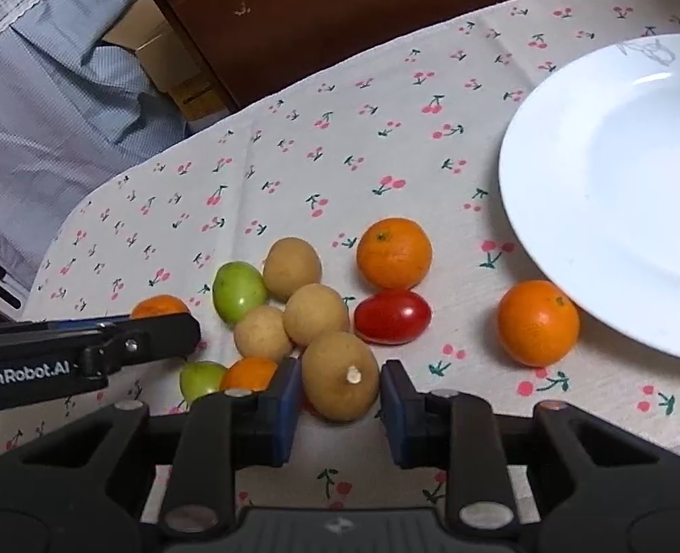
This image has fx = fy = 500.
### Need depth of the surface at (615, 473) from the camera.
62 millimeters

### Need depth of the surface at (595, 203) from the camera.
191 millimeters

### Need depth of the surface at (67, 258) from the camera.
381 millimeters

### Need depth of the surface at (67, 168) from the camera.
587 millimeters

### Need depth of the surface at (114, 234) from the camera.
367 millimeters

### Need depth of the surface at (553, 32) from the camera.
283 millimeters

